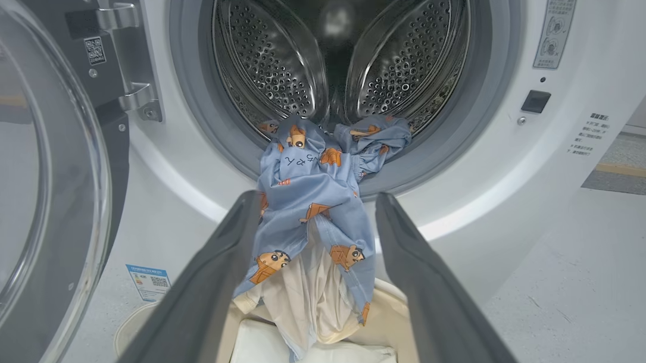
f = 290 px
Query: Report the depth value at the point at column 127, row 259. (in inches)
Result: 18.3 in.
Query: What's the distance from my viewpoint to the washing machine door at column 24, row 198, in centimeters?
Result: 20.5 cm.
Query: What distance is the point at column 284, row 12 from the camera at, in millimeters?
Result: 565 mm.
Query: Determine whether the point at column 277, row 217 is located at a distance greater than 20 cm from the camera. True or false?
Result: True.
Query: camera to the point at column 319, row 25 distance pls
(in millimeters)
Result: 580 mm.
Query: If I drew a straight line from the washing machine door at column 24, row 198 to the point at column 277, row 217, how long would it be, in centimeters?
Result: 21.5 cm.
